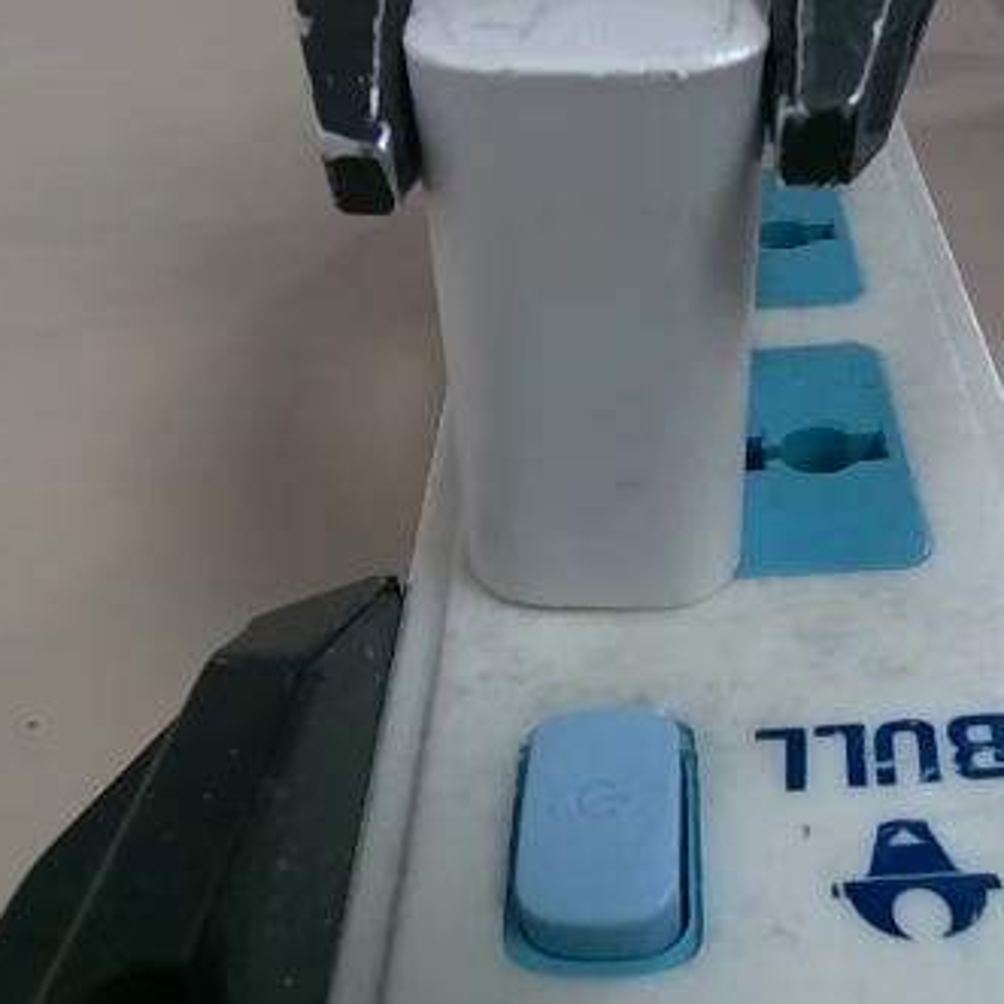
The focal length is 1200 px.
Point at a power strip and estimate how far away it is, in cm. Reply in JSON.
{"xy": [862, 808], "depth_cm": 7.6}
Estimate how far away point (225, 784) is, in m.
0.071
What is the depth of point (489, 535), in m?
0.093
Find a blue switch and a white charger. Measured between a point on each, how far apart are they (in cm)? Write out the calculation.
Blue switch: pixel (605, 844), depth ≈ 7.6 cm
White charger: pixel (586, 292), depth ≈ 7.3 cm
Offset in the image plane ≈ 3.4 cm
Depth offset = 7.6 - 7.3 = 0.3 cm
Straight-line distance = √(offset in the image plane² + depth offset²) = √(3.4² + 0.3²) = 3.4 cm
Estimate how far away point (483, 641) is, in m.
0.096
